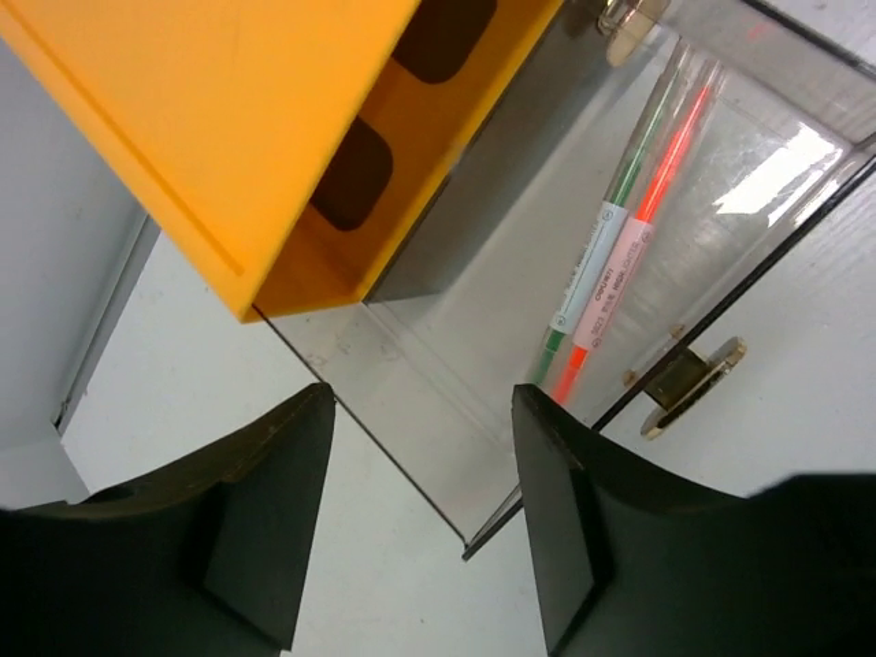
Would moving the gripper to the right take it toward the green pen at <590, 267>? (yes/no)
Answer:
Yes.
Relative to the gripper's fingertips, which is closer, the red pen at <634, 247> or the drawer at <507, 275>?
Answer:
red pen
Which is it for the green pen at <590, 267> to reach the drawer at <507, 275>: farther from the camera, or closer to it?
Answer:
farther
